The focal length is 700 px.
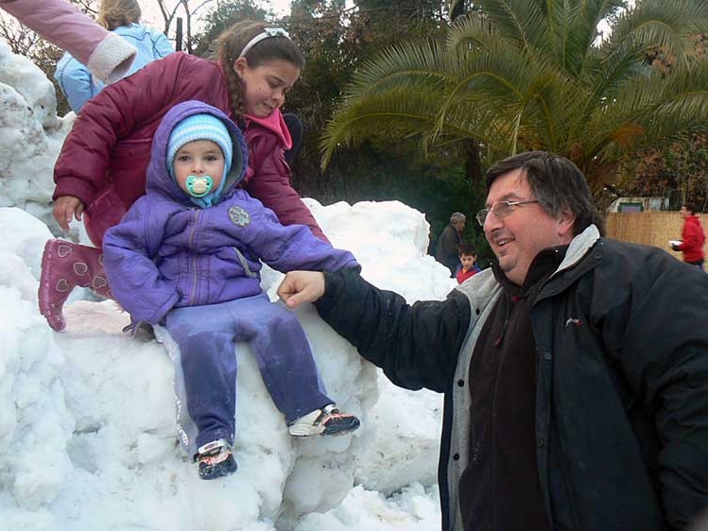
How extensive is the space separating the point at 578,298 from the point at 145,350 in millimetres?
1262

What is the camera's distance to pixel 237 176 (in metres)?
2.33

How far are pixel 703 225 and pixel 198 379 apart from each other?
44.4 ft

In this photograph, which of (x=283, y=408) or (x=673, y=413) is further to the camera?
(x=283, y=408)

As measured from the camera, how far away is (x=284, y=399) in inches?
80.3

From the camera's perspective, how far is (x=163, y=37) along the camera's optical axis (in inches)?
172

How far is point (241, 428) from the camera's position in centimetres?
200

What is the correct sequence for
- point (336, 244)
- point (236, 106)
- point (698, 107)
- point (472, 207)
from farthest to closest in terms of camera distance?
1. point (472, 207)
2. point (698, 107)
3. point (336, 244)
4. point (236, 106)

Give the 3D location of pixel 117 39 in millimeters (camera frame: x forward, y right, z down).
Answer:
(2595, -878, -841)

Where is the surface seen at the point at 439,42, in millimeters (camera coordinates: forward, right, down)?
(8938, 1088, -2848)

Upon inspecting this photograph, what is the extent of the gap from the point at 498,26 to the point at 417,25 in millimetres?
4977

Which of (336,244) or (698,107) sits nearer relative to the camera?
(336,244)

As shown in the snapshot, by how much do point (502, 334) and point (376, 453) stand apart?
1641mm

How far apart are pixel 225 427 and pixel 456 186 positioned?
11.9 meters

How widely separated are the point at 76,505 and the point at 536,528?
1.23m

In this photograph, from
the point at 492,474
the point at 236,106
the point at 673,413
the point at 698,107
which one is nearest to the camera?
the point at 673,413

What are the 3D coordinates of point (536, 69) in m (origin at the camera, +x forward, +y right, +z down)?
(7.86, 2.05, -2.21)

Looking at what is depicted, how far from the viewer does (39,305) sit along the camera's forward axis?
213cm

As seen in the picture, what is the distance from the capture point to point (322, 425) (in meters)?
2.00

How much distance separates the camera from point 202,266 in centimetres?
216

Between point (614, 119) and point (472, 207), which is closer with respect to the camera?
point (614, 119)

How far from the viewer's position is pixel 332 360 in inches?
89.3

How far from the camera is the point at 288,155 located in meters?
3.32
